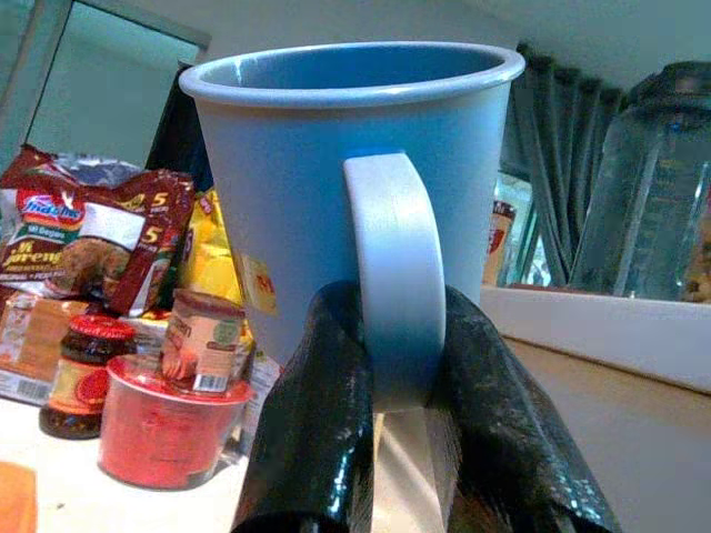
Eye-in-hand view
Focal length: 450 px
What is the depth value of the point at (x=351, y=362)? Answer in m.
0.066 meters
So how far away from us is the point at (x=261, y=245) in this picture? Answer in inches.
4.4 inches
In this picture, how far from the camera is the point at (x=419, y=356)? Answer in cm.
7.1 centimeters
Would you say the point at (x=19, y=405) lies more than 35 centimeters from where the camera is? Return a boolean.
true
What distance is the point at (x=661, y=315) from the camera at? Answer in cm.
21.8 centimeters
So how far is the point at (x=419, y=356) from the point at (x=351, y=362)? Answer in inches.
0.5 inches
